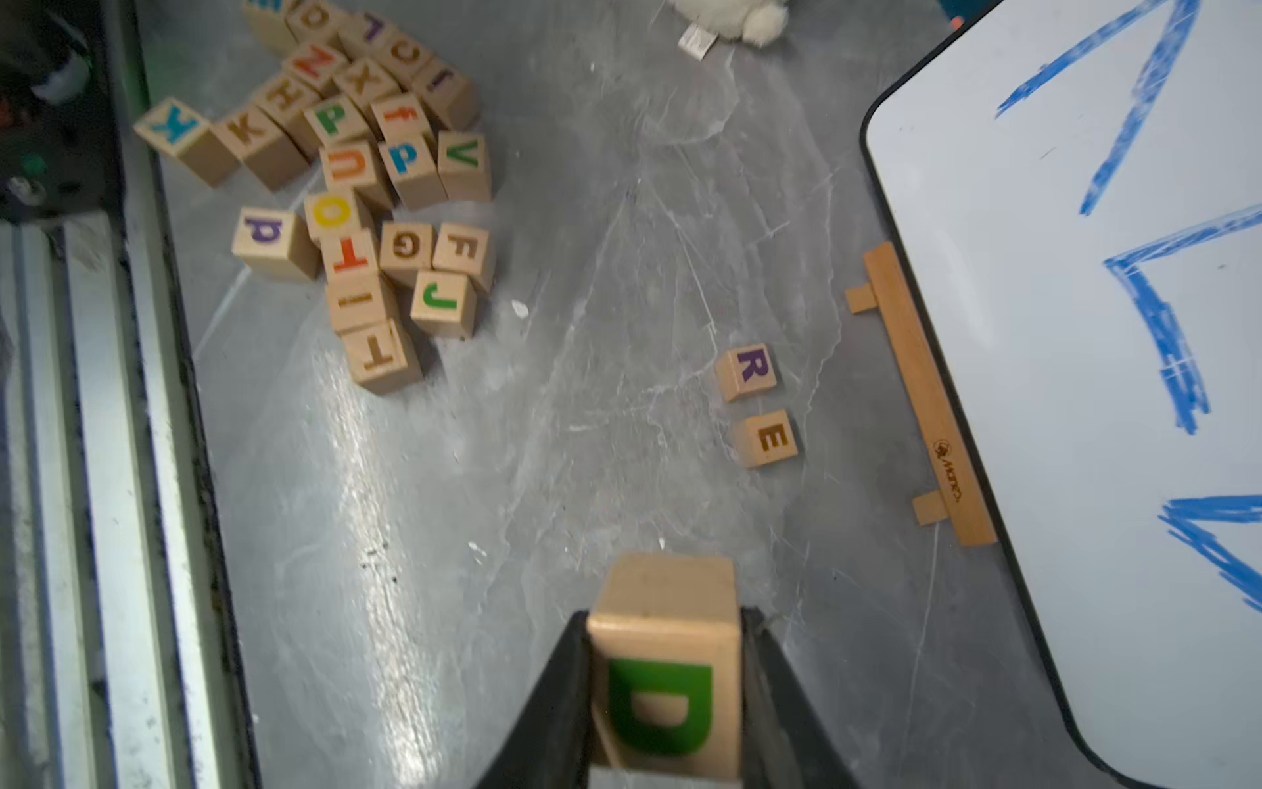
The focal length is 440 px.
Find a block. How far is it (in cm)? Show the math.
Position in the image: (177, 133)
Edges: (176, 159), (205, 119)
Apparent span = √((205 - 176)² + (159 - 119)²) = 49 px
True span ≈ 2.9 cm
Distance = focal length × true span / apparent span = 440 × 2.9 / 49 = 26.0 cm
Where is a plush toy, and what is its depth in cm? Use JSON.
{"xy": [729, 25], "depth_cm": 37.3}
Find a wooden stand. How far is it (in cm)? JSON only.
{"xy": [957, 502], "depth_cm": 27.8}
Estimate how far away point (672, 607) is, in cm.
8.4
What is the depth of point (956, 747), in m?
0.29
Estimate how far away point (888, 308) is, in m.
0.31
